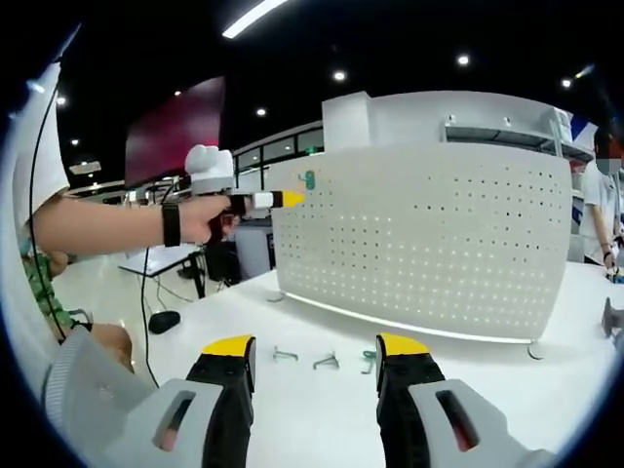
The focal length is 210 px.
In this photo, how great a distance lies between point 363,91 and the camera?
228.1 cm

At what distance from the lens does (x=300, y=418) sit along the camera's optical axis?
201mm

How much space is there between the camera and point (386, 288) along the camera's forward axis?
1.323ft

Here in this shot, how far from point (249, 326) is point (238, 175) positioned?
5395mm

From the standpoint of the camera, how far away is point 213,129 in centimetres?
54.8

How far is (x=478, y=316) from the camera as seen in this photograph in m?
0.290

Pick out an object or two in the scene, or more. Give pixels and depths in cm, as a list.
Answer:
- matt white perforated panel (429, 234): 33.2 cm

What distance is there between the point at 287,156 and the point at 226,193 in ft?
13.990

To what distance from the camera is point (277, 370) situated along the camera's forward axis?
29.7 cm

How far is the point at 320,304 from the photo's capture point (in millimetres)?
527

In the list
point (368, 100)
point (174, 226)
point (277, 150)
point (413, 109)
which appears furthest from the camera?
point (277, 150)

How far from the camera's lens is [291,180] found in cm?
49.1

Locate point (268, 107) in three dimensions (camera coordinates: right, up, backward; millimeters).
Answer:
(-900, 2573, -3287)

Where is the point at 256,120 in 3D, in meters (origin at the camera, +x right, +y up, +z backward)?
(-1.245, 2.578, -3.718)

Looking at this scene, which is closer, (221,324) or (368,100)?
(221,324)

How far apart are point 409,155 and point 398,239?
0.159m

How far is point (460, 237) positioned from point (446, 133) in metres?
2.160

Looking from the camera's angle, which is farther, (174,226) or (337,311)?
(337,311)
